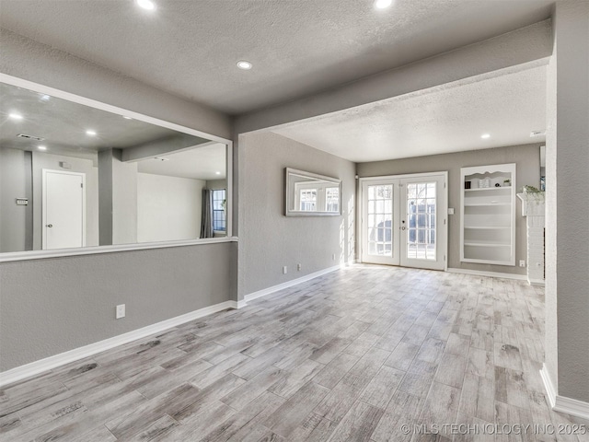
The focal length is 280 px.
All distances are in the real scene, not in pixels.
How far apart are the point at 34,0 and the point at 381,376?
11.4ft

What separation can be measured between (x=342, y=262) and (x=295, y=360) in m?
4.36

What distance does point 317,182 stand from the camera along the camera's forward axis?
5.59 metres

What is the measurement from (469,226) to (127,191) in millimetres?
6328

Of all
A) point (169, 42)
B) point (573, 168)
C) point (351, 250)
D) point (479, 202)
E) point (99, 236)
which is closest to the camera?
point (573, 168)

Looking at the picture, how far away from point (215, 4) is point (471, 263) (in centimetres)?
637

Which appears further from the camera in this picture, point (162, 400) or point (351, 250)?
point (351, 250)

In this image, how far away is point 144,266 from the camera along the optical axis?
2900 millimetres

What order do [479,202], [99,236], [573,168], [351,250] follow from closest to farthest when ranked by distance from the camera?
[573,168], [99,236], [479,202], [351,250]

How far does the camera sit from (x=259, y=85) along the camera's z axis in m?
2.90

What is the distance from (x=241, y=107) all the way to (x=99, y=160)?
1684 millimetres

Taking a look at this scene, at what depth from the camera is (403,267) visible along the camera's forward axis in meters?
6.62

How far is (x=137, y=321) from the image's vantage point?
2.85 meters

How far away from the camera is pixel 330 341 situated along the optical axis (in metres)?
2.79

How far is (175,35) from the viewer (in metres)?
2.09

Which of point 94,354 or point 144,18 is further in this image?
point 94,354

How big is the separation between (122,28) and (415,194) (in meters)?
6.10

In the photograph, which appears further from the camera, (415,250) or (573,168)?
(415,250)

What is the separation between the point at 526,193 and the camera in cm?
493

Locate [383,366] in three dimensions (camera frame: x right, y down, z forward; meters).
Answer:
(0.73, 1.20, 2.31)

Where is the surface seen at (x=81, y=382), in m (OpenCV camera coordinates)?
(-1.58, 1.20, 2.09)

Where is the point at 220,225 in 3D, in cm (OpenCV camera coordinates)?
(-98, 5, 374)

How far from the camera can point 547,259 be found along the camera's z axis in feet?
6.70
